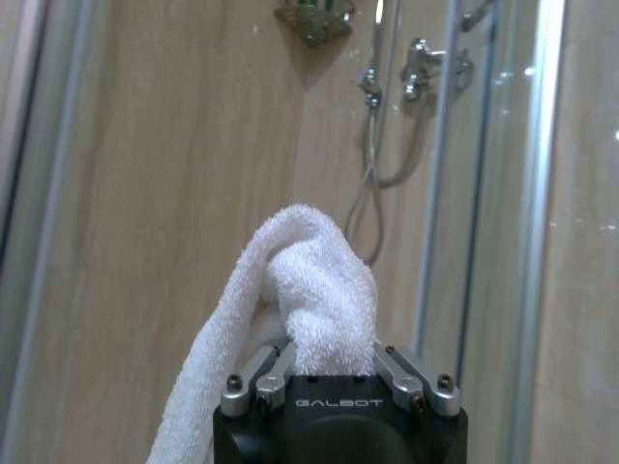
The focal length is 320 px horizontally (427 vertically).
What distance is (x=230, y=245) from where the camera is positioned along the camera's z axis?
110.7 centimetres

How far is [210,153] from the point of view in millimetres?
1032

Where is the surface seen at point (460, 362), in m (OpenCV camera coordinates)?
(0.363, 0.230, 0.773)

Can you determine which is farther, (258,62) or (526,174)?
(258,62)

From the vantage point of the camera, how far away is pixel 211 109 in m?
1.026

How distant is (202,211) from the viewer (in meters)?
1.025

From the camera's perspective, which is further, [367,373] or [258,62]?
[258,62]

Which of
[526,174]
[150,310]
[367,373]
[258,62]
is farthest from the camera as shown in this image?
[258,62]

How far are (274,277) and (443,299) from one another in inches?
29.07

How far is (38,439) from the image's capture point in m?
0.727

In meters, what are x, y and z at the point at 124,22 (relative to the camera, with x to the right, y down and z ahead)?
(-0.497, -0.423, 0.824)

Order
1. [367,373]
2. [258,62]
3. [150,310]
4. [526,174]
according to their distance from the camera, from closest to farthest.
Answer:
[367,373] < [526,174] < [150,310] < [258,62]

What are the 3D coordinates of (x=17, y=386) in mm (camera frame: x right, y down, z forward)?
(-661, 250, 702)

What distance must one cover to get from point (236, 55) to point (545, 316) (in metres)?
1.054

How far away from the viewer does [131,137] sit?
0.859 metres

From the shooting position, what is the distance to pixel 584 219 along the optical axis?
66.9 cm

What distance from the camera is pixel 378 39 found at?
3.490 ft

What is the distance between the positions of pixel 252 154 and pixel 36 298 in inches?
27.07

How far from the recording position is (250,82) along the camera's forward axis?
1.125 metres

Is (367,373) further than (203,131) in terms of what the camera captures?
No

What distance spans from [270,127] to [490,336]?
890 millimetres

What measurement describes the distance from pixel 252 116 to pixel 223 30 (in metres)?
0.225

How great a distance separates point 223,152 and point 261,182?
0.573 ft
